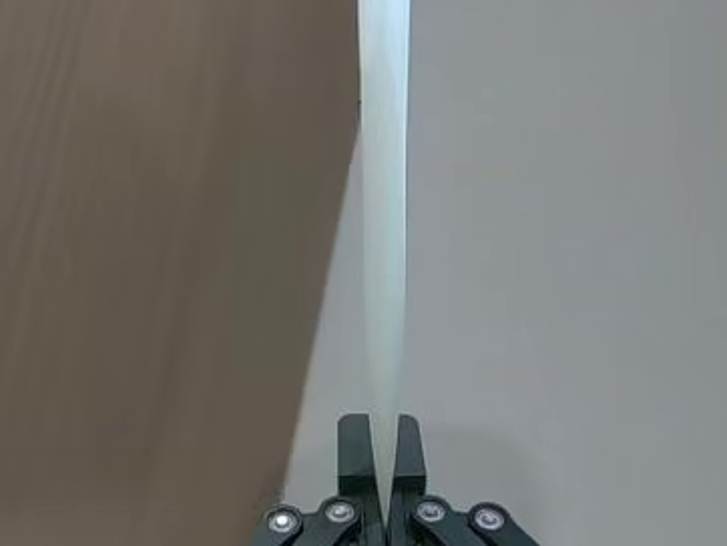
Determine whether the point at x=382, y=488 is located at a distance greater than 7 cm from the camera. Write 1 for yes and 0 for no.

1

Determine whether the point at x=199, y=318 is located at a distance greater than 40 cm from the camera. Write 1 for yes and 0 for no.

1

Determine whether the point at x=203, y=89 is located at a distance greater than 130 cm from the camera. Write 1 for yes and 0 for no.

0

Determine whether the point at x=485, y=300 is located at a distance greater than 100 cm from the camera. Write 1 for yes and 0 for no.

0

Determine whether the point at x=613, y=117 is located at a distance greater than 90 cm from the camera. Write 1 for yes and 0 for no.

0

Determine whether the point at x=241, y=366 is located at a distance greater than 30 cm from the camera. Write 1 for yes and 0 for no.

1

